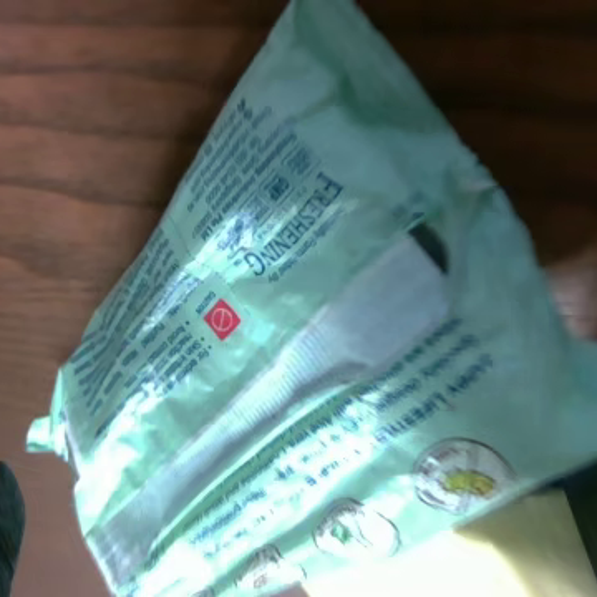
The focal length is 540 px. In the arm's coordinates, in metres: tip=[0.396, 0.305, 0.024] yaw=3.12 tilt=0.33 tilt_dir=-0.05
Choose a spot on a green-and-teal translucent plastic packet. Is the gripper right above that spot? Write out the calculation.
Green-and-teal translucent plastic packet: at (330, 383)
Going straight down, the gripper lands at: (274, 493)
Error right in the image ≈ 0.009 m
Error up in the image ≈ 0.027 m
Image right, in the arm's axes = (cos(yaw), sin(yaw)) = (cos(3.12), sin(3.12)) = (-1.000, 0.022)
Image up, in the arm's axes = (-sin(yaw), cos(yaw)) = (-0.022, -1.000)
Move = error right × image right + error up × image up = 0.009 × (-1.000, 0.022) + 0.027 × (-0.022, -1.000) = (-0.010, -0.027) m
Target = tip + move = (0.396, 0.305) + (-0.010, -0.027) = (0.386, 0.278) m
Distance to move = √((-0.010)² + (-0.027)²) = 0.029 m
Lined up (within 0.02 m)? 0.029 ≥ 0.02, so no
